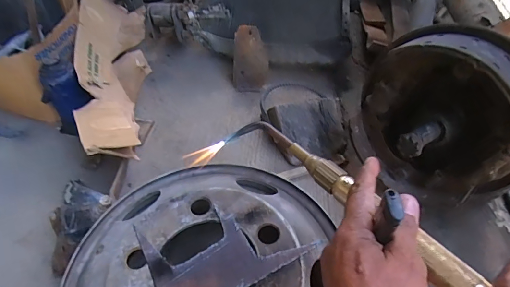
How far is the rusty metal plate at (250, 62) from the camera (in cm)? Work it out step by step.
Edges: (252, 25), (250, 91)
Actual size ≈ 20.9 cm
Size in the image = √((252 - 250)² + (91 - 25)²) = 66 px
Focal length ≈ 350 px
Distance = focal length × actual size / size in the image = 350 × 20.9 / 66 = 110.8 cm
